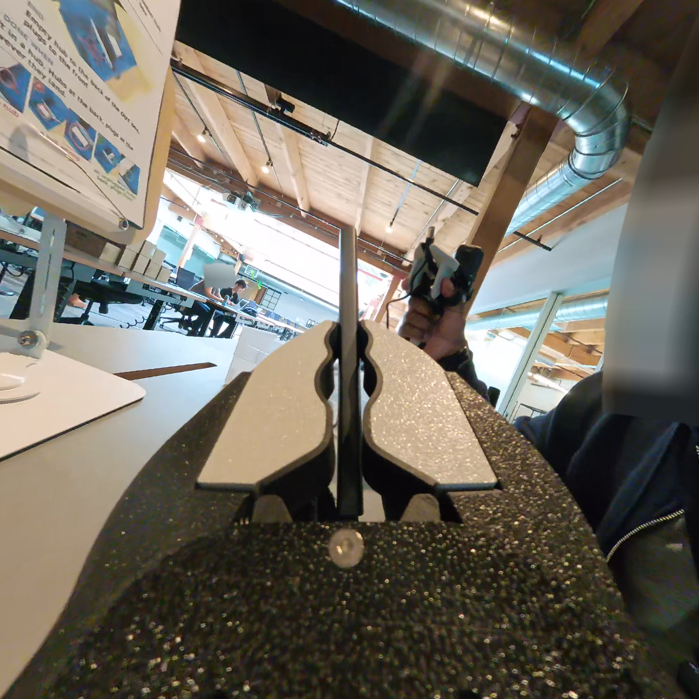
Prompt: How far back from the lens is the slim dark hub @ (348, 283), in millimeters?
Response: 128 mm

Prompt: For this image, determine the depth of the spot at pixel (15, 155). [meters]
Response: 0.223 m

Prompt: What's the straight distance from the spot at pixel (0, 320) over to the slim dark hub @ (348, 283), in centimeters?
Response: 46.3 cm

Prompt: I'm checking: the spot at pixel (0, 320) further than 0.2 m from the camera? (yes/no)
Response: yes

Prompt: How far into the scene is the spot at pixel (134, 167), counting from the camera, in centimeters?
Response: 33.0 cm

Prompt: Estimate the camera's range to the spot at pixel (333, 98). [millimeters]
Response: 2085 mm

